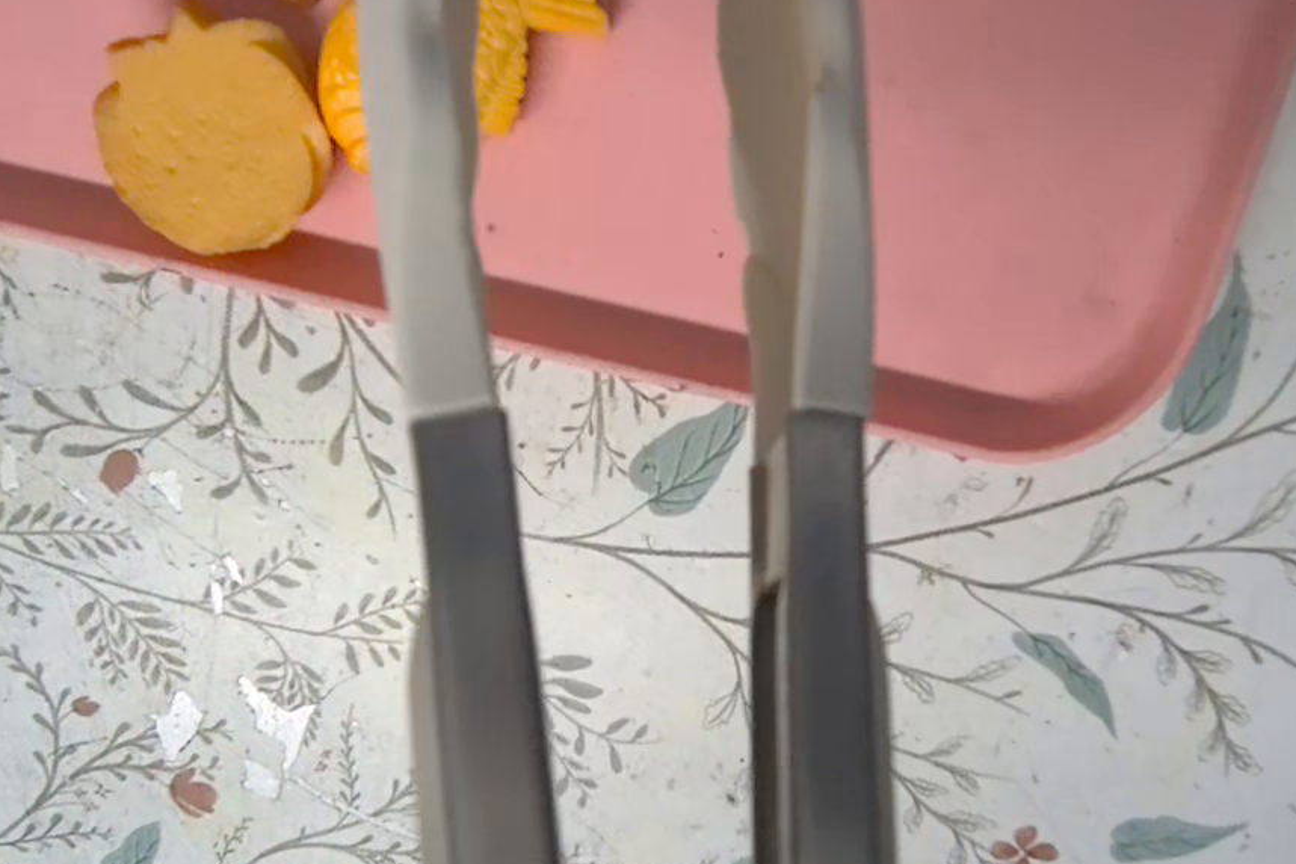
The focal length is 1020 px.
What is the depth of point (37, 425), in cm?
22.7
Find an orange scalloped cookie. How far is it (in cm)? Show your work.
Pixel: (218, 150)
Edges: (106, 168), (311, 97)
Size in the image = √((311 − 106)² + (168 − 97)²) = 217 px
Actual size ≈ 4.1 cm
Distance from the camera = focal length × actual size / size in the image = 1020 × 4.1 / 217 = 19.3 cm
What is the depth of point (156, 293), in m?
0.217
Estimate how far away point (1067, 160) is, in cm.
19.8
